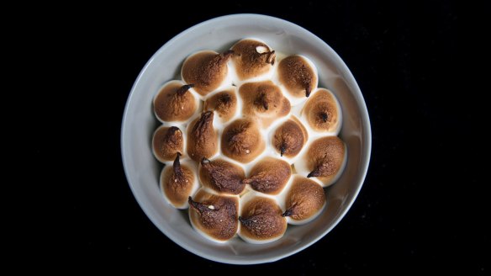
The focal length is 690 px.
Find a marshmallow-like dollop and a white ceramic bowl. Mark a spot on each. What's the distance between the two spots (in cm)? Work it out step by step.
Marshmallow-like dollop: at (179, 183), depth ~ 43.3 cm
White ceramic bowl: at (148, 124), depth ~ 45.5 cm
Gap in the image plane ~ 4.4 cm
Depth gap = 45.5 - 43.3 = 2.2 cm
Distance = sqrt(gap in the image plane**2 + depth gap**2) = sqrt(4.4**2 + 2.2**2) = 4.9 cm
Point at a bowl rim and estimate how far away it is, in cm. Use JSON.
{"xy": [354, 91], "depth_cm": 43.3}
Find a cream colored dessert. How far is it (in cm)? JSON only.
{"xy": [247, 142], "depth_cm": 41.8}
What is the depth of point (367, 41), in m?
0.515
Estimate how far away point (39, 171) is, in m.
0.520
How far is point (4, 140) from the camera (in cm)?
52.1
